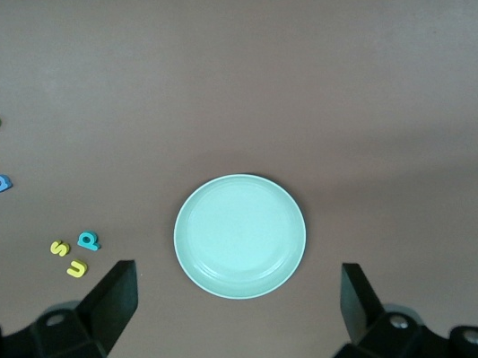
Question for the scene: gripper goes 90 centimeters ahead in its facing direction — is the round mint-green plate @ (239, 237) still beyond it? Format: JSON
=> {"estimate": false}
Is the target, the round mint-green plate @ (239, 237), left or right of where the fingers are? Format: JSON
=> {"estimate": "left"}
